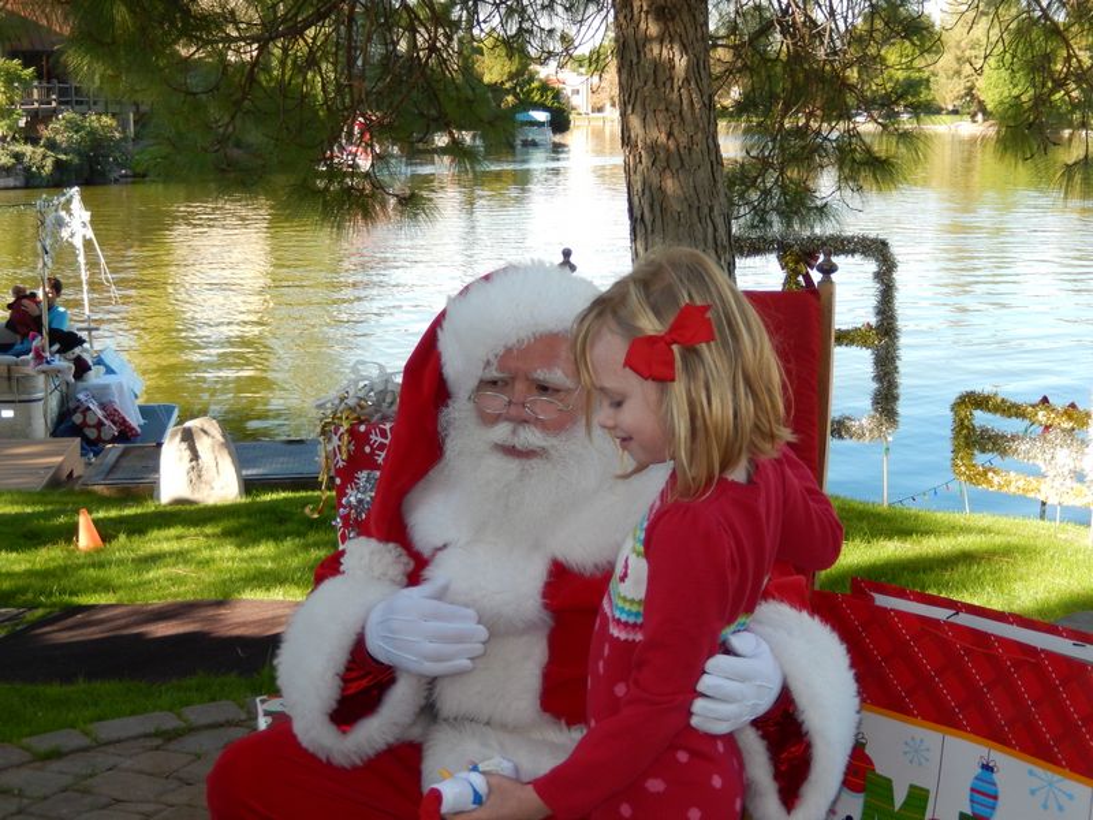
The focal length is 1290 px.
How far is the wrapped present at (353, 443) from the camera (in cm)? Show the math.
Edges: (375, 363), (338, 547)
Real size ~ 40.5 cm
Size in the image = sqrt((375 - 338)**2 + (547 - 363)**2) = 188 px
Distance = focal length * real size / size in the image = 1290 * 40.5 / 188 = 277.9 cm
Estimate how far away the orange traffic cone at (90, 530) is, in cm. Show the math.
Edges: (79, 509), (99, 549)
Real size ~ 20.4 cm
Size in the image = sqrt((99 - 79)**2 + (549 - 509)**2) = 45 px
Distance = focal length * real size / size in the image = 1290 * 20.4 / 45 = 584.8 cm
